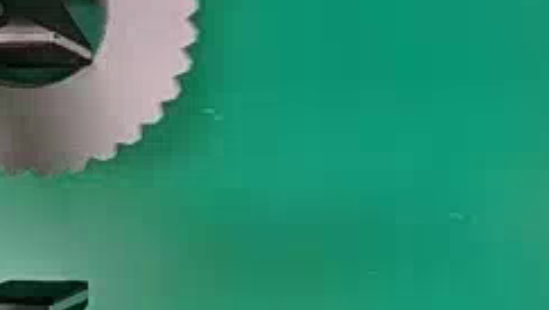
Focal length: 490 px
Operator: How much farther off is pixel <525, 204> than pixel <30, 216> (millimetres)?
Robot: 50 millimeters
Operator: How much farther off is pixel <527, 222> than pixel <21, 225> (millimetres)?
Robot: 53 millimeters
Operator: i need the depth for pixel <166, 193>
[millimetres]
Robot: 280 millimeters
